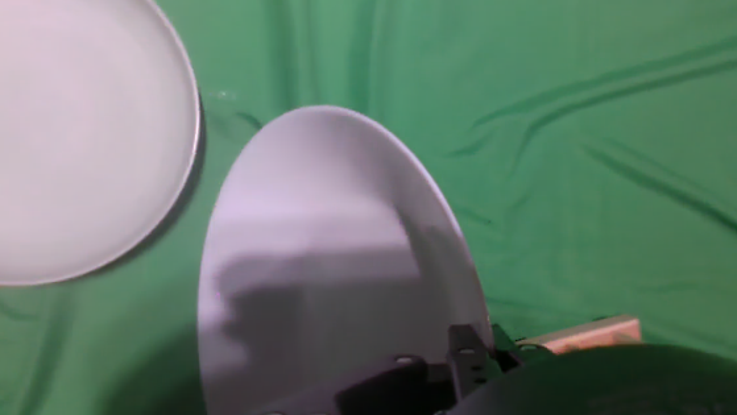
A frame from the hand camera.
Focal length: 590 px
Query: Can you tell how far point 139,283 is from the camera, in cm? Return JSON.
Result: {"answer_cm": 41}
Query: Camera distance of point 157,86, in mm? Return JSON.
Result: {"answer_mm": 376}
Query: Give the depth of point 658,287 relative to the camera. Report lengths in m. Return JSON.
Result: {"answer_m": 0.51}
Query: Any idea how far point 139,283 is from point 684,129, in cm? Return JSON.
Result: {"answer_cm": 45}
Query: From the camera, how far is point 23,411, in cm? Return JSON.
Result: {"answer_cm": 39}
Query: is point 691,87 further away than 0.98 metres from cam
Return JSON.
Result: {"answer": false}
